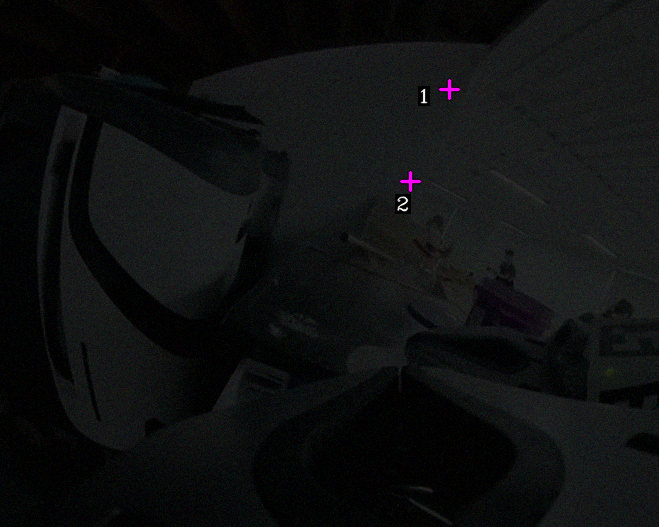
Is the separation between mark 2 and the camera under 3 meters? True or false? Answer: True
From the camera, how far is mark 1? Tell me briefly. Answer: Seen from the camera, mark 1 lies at a depth of 1.39 meters.
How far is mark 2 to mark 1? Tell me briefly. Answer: Mark 2 and mark 1 are 0.73 meters apart.
